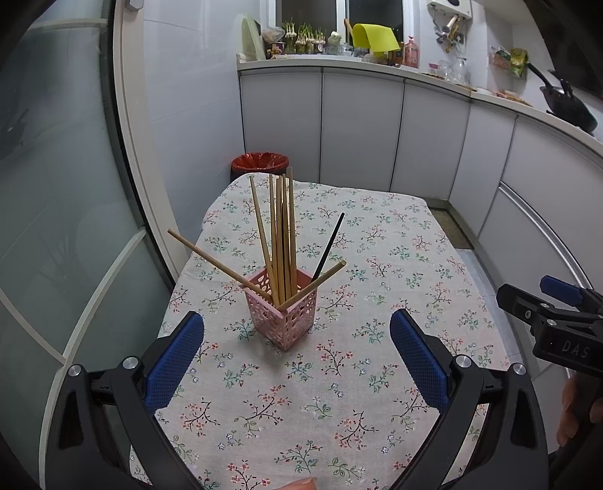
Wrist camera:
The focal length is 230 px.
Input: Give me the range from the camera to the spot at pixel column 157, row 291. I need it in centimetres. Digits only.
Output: 38.5
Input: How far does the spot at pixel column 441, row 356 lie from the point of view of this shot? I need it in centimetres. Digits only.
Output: 6.9
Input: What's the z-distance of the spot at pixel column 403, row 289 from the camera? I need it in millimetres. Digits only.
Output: 399
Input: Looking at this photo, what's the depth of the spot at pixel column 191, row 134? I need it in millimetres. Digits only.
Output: 620
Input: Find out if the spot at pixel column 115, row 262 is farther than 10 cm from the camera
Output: Yes
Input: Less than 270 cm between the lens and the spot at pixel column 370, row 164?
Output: Yes
